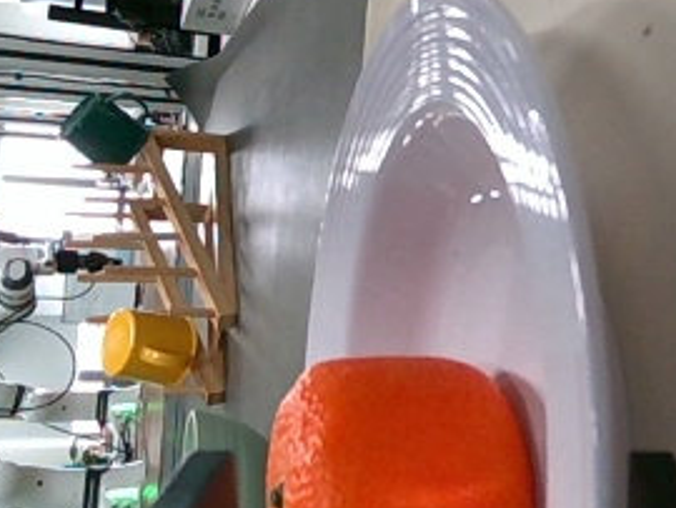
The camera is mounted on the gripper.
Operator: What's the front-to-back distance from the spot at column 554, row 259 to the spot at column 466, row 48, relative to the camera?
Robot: roughly 0.049 m
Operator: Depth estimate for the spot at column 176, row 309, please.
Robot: roughly 1.021 m
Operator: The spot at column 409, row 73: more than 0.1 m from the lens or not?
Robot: yes
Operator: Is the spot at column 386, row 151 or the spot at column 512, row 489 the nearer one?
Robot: the spot at column 512, row 489
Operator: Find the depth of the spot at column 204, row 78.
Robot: roughly 1.386 m
